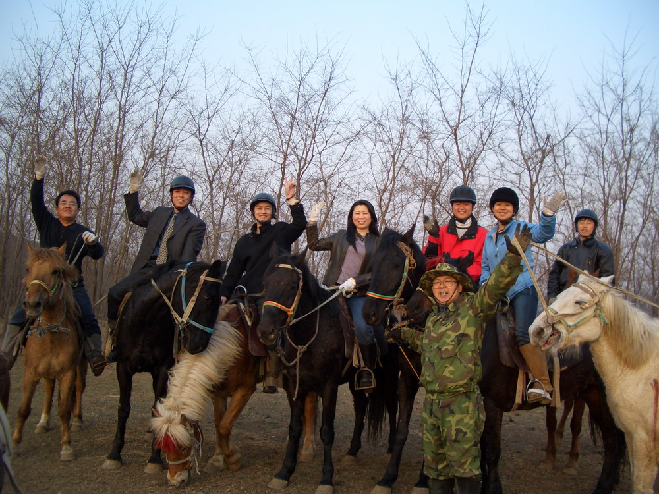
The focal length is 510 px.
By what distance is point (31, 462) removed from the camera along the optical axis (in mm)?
5867

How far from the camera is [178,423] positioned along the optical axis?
5.11 meters

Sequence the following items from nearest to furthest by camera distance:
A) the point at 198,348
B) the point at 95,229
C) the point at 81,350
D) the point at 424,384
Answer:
the point at 424,384, the point at 198,348, the point at 81,350, the point at 95,229

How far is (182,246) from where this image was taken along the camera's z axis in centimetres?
671

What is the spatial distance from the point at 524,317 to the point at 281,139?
30.1 feet

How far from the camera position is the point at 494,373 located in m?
5.17

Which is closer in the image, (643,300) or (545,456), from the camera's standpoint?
(643,300)

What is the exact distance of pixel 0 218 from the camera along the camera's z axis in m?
12.7

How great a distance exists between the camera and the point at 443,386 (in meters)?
4.26

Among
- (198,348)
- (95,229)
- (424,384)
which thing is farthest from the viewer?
(95,229)

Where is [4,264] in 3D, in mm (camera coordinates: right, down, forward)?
(-7948, 427, 12438)

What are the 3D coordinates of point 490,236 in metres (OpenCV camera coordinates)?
(1.77, -0.11, 5.59)

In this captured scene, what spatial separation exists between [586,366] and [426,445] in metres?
2.46

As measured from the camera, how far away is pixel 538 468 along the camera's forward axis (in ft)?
22.0

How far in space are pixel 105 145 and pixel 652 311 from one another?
18249 millimetres

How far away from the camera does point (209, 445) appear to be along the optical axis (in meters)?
7.05

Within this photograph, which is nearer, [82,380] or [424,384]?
[424,384]

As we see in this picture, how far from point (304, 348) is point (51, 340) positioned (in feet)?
10.3

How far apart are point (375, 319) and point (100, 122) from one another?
390 inches

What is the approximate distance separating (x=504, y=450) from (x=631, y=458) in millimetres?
3151

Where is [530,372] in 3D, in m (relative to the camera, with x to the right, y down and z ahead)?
(2.03, 1.27, 5.14)

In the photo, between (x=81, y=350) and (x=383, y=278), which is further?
(x=81, y=350)

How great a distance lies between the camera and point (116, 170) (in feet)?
38.7
